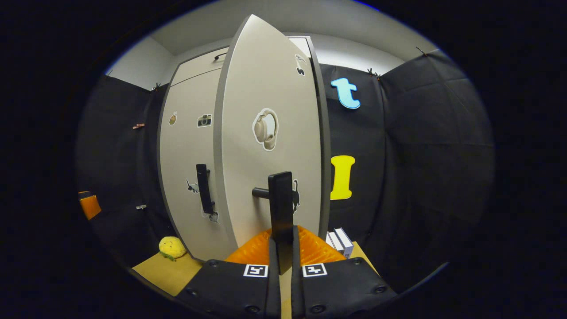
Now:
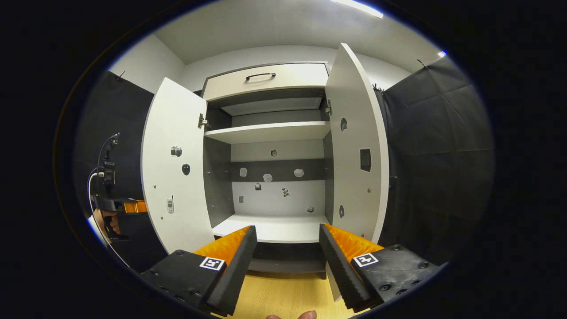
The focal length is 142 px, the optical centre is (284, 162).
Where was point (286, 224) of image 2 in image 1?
hidden
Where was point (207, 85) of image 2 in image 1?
[178, 71]
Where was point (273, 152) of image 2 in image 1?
hidden
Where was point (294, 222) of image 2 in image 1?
hidden
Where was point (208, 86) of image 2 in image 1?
[178, 71]
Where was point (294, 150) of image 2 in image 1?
hidden
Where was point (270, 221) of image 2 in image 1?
hidden
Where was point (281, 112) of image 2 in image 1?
hidden
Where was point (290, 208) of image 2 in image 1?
hidden
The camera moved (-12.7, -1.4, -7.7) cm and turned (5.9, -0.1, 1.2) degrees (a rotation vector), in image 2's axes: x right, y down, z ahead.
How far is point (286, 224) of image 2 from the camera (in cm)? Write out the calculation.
In image 1: hidden, so can't triangulate
Estimated depth ≈ 62.1 cm
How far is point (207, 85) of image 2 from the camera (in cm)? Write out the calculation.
In image 1: (178, 71)
Lens distortion: too large to triangulate
Estimated depth ≈ 45.0 cm
